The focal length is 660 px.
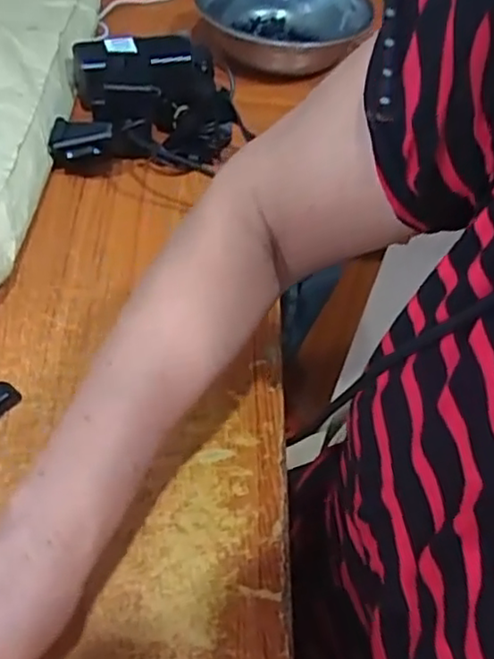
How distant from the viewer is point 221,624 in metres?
0.379

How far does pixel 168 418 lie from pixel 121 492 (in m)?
0.048

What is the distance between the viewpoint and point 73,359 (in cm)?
50.0

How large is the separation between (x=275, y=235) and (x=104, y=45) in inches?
17.27

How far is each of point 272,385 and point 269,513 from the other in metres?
0.108

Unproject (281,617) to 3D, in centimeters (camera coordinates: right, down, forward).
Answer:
(2.1, 17.5, 38.5)

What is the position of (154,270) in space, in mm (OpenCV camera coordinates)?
(-54, -34, 385)

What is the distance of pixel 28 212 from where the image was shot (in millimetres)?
565

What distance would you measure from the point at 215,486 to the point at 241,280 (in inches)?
6.02

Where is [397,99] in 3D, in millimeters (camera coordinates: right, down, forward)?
(61, -93, 291)

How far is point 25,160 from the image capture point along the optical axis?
588mm

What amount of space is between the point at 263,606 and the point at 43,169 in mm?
433

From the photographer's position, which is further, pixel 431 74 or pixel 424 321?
pixel 424 321

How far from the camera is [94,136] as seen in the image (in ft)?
1.990

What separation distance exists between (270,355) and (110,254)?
169 mm

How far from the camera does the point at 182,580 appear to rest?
1.293 feet

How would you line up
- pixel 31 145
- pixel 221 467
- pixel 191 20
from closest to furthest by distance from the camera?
1. pixel 221 467
2. pixel 31 145
3. pixel 191 20

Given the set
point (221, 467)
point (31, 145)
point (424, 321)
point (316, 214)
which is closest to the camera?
point (424, 321)

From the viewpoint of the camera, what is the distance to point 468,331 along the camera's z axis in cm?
27.8

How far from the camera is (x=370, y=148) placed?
0.302m

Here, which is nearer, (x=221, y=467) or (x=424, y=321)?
(x=424, y=321)

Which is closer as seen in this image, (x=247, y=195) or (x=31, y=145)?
(x=247, y=195)

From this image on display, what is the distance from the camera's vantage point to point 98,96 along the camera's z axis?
0.639 metres
